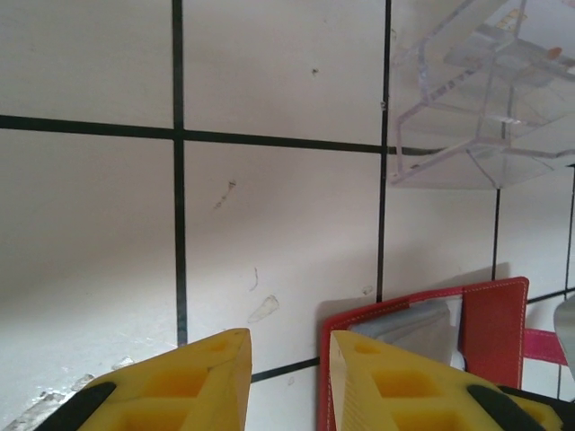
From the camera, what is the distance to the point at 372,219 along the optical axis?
176 millimetres

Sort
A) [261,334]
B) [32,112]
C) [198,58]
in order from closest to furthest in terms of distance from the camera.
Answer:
[32,112], [198,58], [261,334]

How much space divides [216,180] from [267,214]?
0.084ft

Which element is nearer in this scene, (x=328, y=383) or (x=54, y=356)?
(x=54, y=356)

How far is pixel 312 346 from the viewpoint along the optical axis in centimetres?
16.4

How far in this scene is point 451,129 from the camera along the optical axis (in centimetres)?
19.9

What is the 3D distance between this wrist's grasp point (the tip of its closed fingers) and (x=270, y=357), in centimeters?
6.7

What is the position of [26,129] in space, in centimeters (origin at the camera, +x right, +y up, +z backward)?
(-7.9, 2.7, -10.7)

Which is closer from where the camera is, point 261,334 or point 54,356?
point 54,356

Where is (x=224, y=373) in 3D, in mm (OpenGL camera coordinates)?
(-12, -30, -68)

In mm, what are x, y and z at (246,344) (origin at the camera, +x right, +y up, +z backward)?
(-9, -30, -84)

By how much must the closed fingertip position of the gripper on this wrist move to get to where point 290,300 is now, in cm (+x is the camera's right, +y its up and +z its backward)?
(0.1, -0.2, -6.3)

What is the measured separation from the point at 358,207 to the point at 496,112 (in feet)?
0.40

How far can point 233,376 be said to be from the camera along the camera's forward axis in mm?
69

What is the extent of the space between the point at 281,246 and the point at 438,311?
0.10 meters

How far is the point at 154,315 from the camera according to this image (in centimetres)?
12.9

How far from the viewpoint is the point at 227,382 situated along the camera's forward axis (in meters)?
0.06

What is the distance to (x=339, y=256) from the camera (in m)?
0.17

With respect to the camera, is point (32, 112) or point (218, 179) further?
point (218, 179)

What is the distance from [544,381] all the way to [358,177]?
24.8 centimetres

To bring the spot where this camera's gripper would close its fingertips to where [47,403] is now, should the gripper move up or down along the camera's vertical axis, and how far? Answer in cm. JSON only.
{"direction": "down", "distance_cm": 2.6}

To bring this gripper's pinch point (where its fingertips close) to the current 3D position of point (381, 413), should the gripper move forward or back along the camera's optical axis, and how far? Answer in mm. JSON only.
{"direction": "back", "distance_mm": 39}

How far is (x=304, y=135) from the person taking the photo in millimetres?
153

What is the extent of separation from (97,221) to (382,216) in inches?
5.00

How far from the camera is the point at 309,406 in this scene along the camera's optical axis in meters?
0.17

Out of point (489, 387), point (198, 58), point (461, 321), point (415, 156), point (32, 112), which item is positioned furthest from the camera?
point (461, 321)
